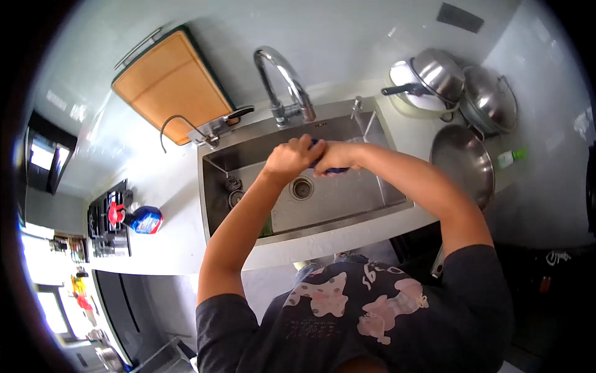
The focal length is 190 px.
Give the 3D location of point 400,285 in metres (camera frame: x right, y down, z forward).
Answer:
(0.130, 0.141, 0.229)

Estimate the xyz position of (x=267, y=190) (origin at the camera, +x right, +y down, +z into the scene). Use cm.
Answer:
(-7.6, 0.5, 33.5)

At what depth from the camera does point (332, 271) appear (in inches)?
15.20

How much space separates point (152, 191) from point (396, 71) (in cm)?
111.2

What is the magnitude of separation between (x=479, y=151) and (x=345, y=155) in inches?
23.44

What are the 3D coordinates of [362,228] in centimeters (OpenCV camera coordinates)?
(15.9, 12.3, 56.1)

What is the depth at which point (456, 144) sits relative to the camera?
54.0 centimetres

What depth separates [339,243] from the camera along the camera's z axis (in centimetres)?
57.1

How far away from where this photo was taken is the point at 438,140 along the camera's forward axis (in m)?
0.58

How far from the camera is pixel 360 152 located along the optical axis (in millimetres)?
333

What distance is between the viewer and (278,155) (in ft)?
1.11

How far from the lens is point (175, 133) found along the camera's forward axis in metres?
0.59

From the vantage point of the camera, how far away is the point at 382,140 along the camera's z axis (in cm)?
67.3

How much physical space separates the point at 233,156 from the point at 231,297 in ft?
2.73

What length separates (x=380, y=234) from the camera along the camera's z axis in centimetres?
55.8

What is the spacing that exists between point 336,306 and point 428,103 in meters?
0.65
